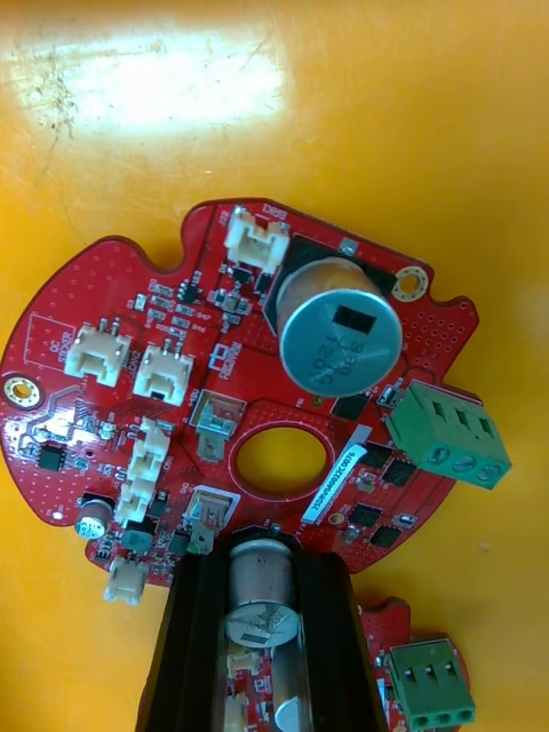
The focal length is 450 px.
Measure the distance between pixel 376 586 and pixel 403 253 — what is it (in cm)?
8.2

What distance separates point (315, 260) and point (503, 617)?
4.04 inches

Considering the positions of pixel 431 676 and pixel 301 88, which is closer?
pixel 301 88

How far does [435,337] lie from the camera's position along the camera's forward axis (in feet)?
0.255

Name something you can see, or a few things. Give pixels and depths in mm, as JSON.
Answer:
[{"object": "silver cylinder", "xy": [261, 595], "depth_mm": 86}, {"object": "round red circuit board", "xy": [395, 634], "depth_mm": 111}]

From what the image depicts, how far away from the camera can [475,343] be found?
81mm

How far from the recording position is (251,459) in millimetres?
91

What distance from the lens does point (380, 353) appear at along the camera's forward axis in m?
0.065

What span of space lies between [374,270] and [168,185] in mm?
36

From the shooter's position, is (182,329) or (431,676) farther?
(431,676)

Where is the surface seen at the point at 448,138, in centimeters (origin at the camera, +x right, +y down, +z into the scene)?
(2.8, -3.3, 6.8)

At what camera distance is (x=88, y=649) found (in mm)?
130

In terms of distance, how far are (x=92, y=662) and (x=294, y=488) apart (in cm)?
9.5

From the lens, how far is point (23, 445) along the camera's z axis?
0.282 feet

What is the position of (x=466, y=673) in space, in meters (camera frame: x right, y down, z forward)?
(0.053, 0.084, 0.117)

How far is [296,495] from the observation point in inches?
3.67

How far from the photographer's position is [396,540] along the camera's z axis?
0.099m

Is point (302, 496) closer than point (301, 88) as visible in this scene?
No
